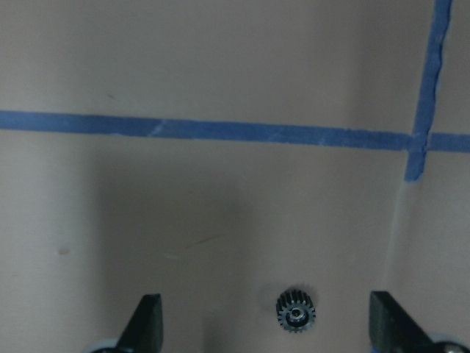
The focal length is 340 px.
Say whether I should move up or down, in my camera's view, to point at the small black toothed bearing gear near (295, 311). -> Down
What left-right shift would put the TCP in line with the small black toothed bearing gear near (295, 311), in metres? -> 0.020 metres to the right
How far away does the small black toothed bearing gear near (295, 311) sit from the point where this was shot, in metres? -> 0.188 metres
